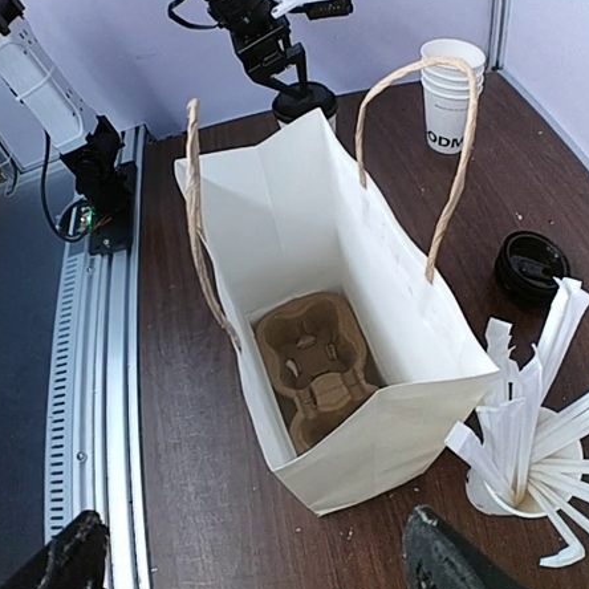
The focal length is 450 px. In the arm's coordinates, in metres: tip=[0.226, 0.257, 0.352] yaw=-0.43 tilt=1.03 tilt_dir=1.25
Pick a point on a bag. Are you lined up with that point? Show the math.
Bag: pixel (288, 223)
Going straight down, the gripper lands at: (323, 559)
Gap right in the image ≈ 0.000 m
Gap up in the image ≈ 0.240 m
Image right, in the arm's axes = (cos(yaw), sin(yaw)) = (cos(-0.43), sin(-0.43)) = (0.909, -0.417)
Image up, in the arm's axes = (-sin(yaw), cos(yaw)) = (0.417, 0.909)
Move = gap right × image right + gap up × image up = 0.000 × (0.909, -0.417) + 0.240 × (0.417, 0.909) = (0.100, 0.218) m
Goal = tip + move = (0.226, 0.257) + (0.100, 0.218) = (0.326, 0.475) m
Distance to move = √(0.100² + 0.218²) = 0.240 m
Lined up (within 0.02 m)? 0.240 ≥ 0.02, so no
